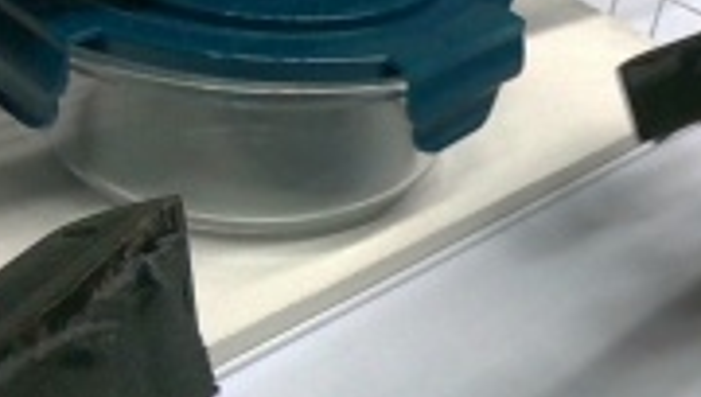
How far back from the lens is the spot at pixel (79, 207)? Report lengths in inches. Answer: 10.2 in
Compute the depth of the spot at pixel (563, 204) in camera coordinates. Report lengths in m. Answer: 0.301 m
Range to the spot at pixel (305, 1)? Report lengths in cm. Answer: 24.1 cm
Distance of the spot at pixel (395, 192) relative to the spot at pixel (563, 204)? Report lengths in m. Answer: 0.075 m
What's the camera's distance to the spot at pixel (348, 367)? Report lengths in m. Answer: 0.235 m
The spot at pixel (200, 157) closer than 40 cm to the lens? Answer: yep
